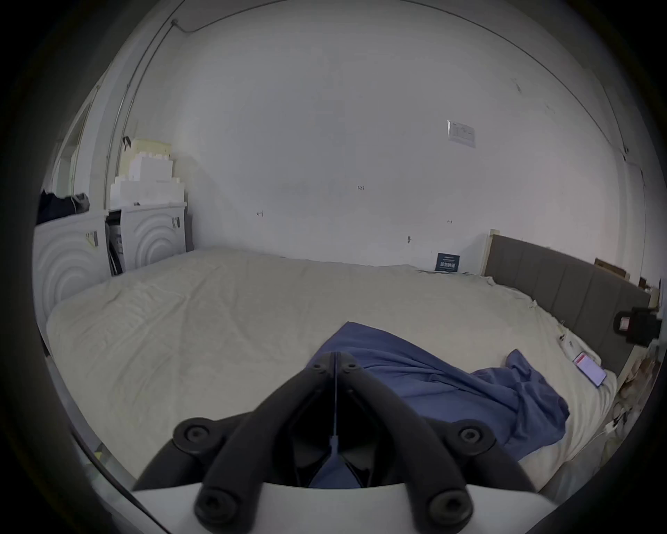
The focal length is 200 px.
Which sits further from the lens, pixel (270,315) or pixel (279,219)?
pixel (279,219)

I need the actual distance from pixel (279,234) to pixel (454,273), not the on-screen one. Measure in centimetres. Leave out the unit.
115.0

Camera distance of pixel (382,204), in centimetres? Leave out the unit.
114.5

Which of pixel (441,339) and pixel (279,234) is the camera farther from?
pixel (279,234)

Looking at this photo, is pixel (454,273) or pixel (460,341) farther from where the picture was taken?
pixel (454,273)

